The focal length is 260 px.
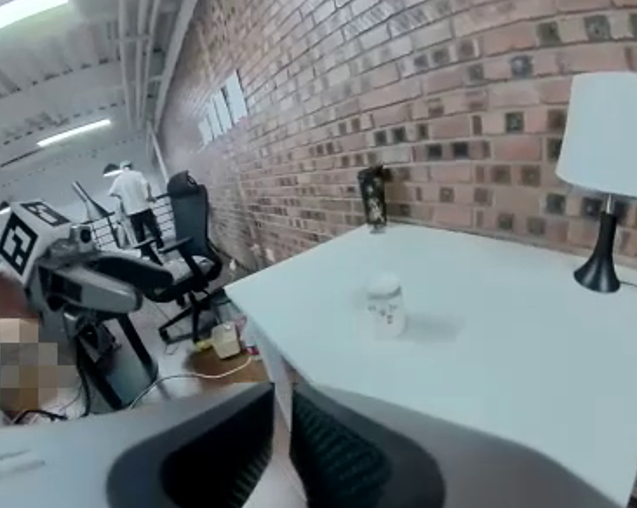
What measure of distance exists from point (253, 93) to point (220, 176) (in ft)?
3.673

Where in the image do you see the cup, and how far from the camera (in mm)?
(387,303), 387 mm

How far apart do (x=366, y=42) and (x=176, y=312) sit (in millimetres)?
2290

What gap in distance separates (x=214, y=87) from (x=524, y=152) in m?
1.933

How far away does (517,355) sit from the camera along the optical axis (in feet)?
1.019

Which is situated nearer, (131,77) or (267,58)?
(267,58)

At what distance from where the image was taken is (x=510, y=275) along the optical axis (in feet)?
1.586

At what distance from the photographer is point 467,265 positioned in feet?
1.831

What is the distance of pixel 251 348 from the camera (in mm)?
1457

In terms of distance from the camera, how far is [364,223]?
1038 mm

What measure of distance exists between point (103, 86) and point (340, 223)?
396.6cm

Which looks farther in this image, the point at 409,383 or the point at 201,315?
the point at 201,315

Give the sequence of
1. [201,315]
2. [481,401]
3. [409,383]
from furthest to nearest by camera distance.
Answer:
[201,315]
[409,383]
[481,401]

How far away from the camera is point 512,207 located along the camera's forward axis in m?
0.580

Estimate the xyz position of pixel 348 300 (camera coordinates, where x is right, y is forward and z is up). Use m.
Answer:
(0.063, 0.531, -0.094)

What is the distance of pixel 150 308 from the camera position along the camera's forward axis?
87.09 inches

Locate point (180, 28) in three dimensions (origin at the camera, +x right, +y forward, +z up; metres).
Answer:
(-1.200, 1.745, 2.065)

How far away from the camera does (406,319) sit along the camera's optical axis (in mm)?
441
